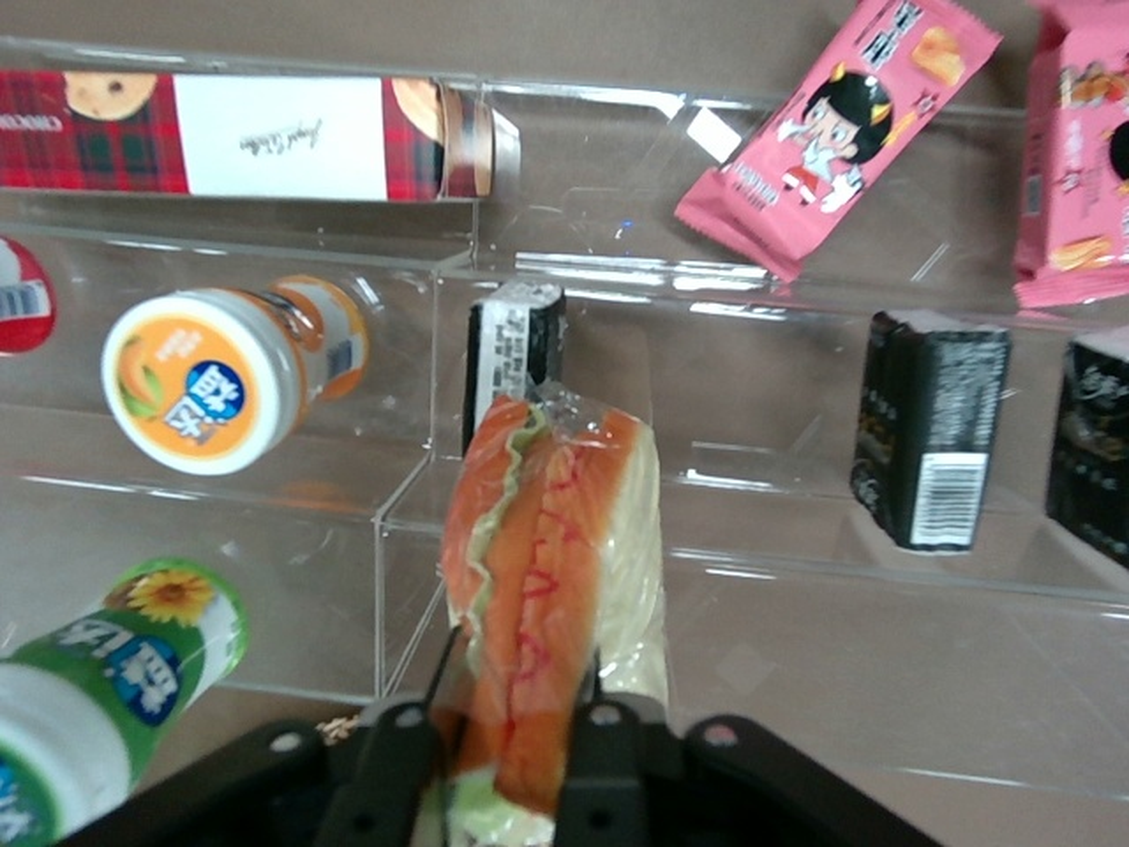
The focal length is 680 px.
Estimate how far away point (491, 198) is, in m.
0.339
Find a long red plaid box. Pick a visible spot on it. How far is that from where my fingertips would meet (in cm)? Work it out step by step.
Where the fingertips would meet: at (529, 658), depth: about 15.5 cm
Long red plaid box: at (154, 133), depth: about 23.7 cm
Ahead = object depth - fingertip depth = 23.7 - 15.5 = 8.2 cm
Right of the fingertips: about -13.7 cm
Down from the fingertips: about -15.6 cm
Total distance = sqrt(ahead^2 + right^2 + down^2) = sqrt(8.2^2 + (-13.7)^2 + (-15.6)^2) = 22.3 cm
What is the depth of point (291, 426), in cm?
21.4
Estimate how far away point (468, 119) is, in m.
0.263
